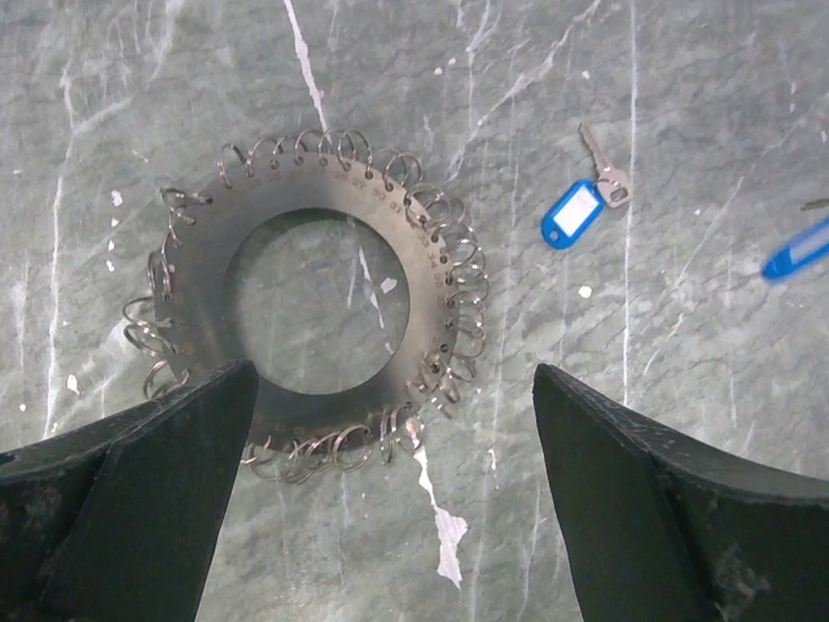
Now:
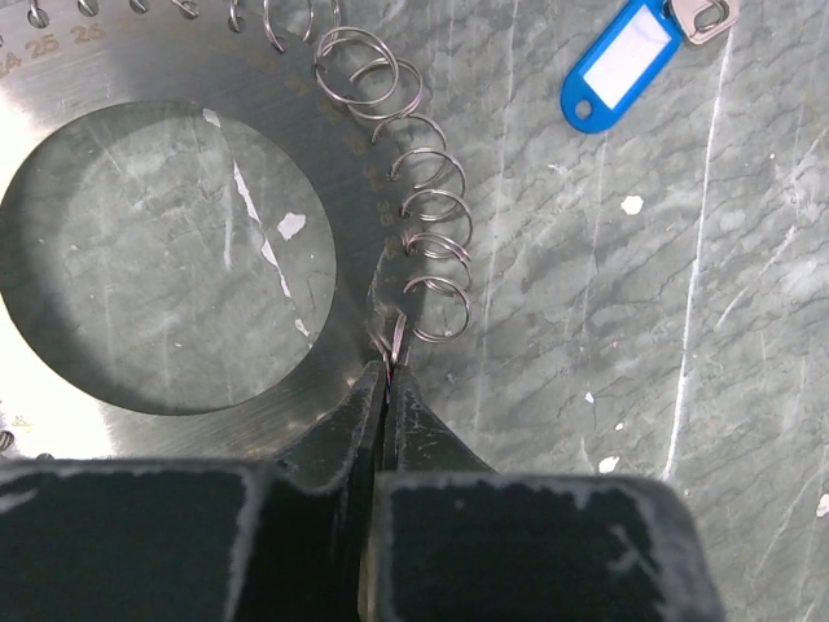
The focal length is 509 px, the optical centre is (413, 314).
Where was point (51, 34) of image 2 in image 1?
[278, 171]
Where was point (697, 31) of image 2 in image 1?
[612, 201]
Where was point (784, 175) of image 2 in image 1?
[671, 283]
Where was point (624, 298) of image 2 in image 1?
[585, 349]
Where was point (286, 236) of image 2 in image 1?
[385, 291]
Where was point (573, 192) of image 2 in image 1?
[550, 281]
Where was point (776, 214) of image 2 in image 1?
[670, 305]
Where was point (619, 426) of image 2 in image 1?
hidden
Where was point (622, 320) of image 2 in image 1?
[584, 363]
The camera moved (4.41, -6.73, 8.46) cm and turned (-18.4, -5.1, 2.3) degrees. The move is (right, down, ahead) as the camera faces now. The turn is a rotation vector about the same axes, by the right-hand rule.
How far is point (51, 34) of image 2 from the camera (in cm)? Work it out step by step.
Match in image 1: (278, 171)
Lens distortion: small
Without the rotation = (278, 171) rotated by (18.4, 5.1, -2.3) degrees = (299, -19)
Parallax in x = 299 - 51 = 248 px
Pixels from centre = 299 - 413 = -114 px
Depth = (focal length · move right - pixels from centre · move ahead) / parallax = (509 · 4.41 - (-114) · 8.46) / 248 = (2244.69 - (-964.44)) / 248 = 3209.13 / 248 = 12.9 cm
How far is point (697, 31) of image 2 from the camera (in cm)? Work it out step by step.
Match in image 1: (612, 201)
Lens distortion: small
Without the rotation = (612, 201) rotated by (18.4, 5.1, -2.3) degrees = (691, -12)
Parallax in y = -12 - 31 = -43 px
Pixels from centre = -12 - 314 = -326 px
Depth = (focal length · move down - pixels from centre · move ahead) / parallax = (509 · (-6.73) - (-326) · 8.46) / (-43) = (-3425.57 - (-2757.96)) / (-43) = -667.61 / (-43) = 15.5 cm
